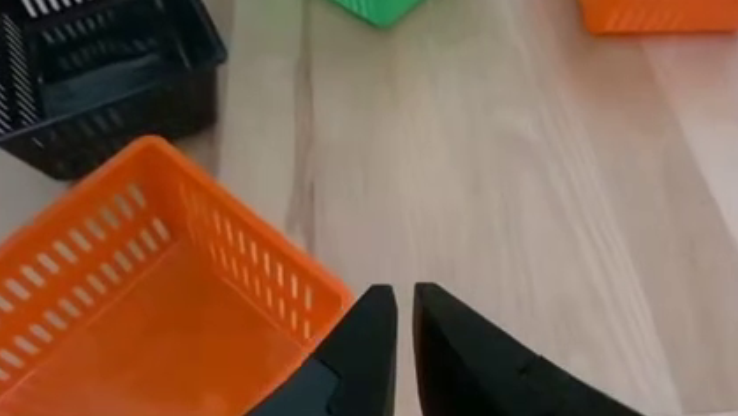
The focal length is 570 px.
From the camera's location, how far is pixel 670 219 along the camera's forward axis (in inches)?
10.34

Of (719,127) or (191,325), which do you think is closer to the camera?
(191,325)

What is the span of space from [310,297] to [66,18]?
259 mm

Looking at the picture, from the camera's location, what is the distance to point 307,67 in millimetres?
316

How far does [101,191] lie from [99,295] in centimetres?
5.0

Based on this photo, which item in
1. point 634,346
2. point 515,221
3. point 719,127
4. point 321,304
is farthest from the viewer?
point 719,127

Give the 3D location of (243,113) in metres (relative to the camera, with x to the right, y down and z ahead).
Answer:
(-0.066, -0.049, 0.299)

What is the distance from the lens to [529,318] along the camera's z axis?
0.783 ft

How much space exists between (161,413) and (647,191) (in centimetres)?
23.4

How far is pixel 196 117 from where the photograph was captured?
0.28 m

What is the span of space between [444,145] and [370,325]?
0.21 m

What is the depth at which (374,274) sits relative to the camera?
0.25m

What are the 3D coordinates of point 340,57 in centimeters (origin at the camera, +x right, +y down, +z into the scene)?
(-1.6, -8.4, 32.0)

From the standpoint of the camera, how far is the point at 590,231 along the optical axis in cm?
26.0

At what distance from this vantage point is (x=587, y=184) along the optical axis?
274 mm

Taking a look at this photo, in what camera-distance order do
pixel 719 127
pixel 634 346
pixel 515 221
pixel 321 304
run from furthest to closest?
1. pixel 719 127
2. pixel 515 221
3. pixel 634 346
4. pixel 321 304

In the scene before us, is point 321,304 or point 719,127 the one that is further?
point 719,127

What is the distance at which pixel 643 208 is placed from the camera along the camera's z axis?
26.6 cm

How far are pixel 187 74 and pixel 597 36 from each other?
226 millimetres

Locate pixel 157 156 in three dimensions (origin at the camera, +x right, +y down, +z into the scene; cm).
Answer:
(-8.3, -2.0, 22.2)

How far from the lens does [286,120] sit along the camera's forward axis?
0.30 m

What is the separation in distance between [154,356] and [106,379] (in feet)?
0.07

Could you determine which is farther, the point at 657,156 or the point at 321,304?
the point at 657,156
